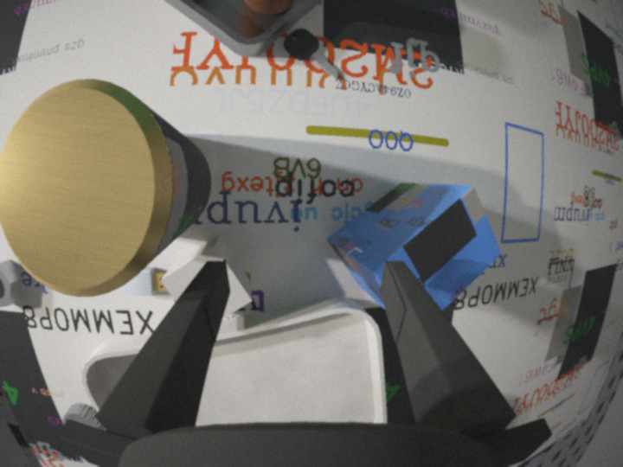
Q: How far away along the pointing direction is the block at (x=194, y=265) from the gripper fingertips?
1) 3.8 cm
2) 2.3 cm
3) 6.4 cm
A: 1)
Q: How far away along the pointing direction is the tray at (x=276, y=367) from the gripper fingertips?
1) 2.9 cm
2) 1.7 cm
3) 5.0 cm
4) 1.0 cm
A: 3)
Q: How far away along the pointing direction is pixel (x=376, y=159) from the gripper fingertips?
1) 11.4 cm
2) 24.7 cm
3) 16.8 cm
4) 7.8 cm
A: 1)
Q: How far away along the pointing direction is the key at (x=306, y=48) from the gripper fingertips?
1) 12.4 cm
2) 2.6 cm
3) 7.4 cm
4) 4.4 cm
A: 1)
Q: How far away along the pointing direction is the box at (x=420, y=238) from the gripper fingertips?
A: 2.3 cm
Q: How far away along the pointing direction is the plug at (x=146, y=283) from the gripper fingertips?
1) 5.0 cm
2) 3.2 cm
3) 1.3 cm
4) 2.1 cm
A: 1)
